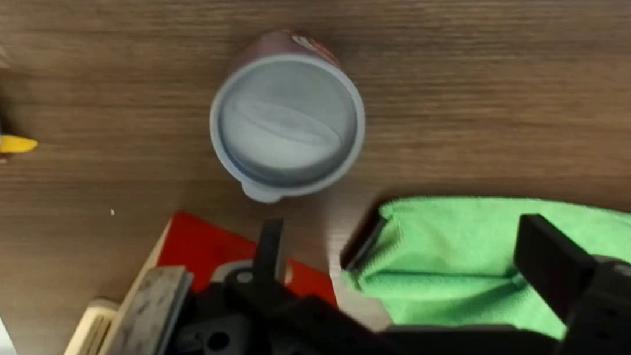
(1) How far is pixel x=325, y=98 from where the picture was taken in m? No need to be exact. Tell me briefly.
Solution: About 0.21 m from the camera.
(2) Has pixel x=186, y=67 got more than 0.12 m of space between it and the camera?
Solution: yep
(3) Does the camera see pixel x=507, y=250 at a greater distance than pixel x=547, y=41?
Solution: yep
